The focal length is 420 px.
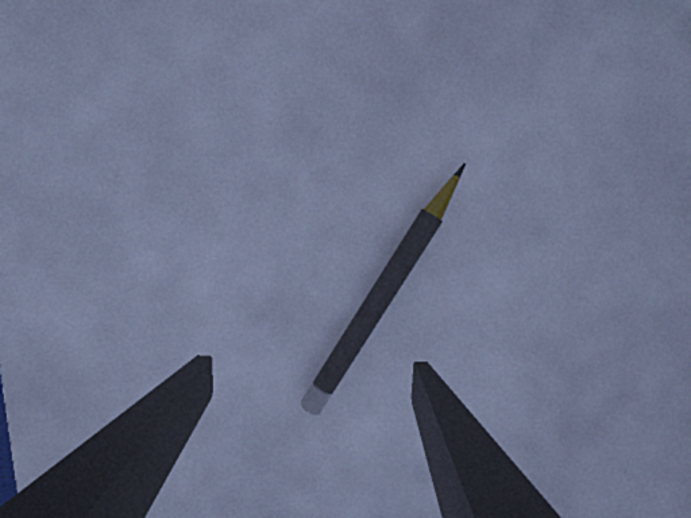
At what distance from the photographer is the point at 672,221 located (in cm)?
20.1

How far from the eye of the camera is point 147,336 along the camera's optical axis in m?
0.203

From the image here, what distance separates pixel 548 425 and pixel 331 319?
12.7 centimetres

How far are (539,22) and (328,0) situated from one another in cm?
9.1

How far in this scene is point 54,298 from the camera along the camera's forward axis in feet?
0.649

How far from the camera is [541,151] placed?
193 millimetres

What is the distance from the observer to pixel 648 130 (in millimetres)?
192

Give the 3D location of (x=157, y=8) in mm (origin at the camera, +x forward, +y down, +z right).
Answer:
(176, -104, -78)

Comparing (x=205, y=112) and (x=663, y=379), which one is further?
(x=663, y=379)

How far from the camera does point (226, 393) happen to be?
0.210 meters

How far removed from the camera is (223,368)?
0.207 meters

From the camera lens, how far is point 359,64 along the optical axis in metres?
0.183

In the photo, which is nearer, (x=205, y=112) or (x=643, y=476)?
(x=205, y=112)

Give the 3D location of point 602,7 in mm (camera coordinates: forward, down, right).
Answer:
(182, -108, 110)

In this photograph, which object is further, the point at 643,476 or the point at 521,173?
the point at 643,476

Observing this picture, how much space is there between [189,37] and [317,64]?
55 millimetres

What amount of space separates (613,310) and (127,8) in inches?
10.21
